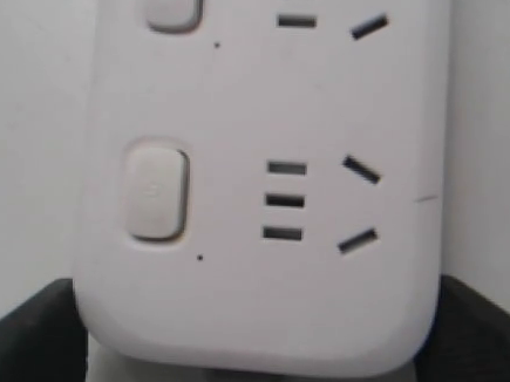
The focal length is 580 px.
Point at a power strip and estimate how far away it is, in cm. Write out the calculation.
Position in the image: (259, 220)
Edges: (89, 143), (442, 156)
Span in pixels = √((442 - 89)² + (156 - 143)²) = 353 px
Actual span ≈ 6.9 cm
Distance from the camera = focal length × actual span / span in pixels = 580 × 6.9 / 353 = 11.3 cm
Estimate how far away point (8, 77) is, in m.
0.146
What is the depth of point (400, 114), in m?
0.111
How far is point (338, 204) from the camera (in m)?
0.110
